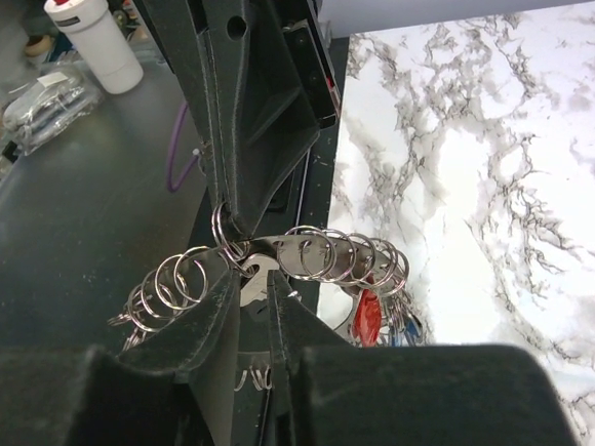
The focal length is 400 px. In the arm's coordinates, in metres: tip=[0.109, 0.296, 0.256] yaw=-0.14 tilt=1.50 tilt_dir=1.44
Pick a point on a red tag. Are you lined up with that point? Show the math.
Red tag: at (367, 320)
Where the gripper would land, going straight down: (327, 413)
Gap right in the picture: about 0.041 m
Gap up in the picture: about 0.005 m
Picture right, in the arm's axes = (cos(yaw), sin(yaw)) = (cos(-0.14), sin(-0.14)) = (0.990, -0.140)
Picture up, in the arm's axes = (-sin(yaw), cos(yaw)) = (0.140, 0.990)
Move = gap right * picture right + gap up * picture up = 0.041 * (0.990, -0.140) + 0.005 * (0.140, 0.990) = (0.041, -0.001) m
Target = tip + move = (0.109, 0.296) + (0.041, -0.001) = (0.150, 0.295) m
Distance to move = sqrt(0.041^2 + (-0.001)^2) = 0.041 m
Lined up (within 0.02 m)? 0.041 >= 0.02, so no
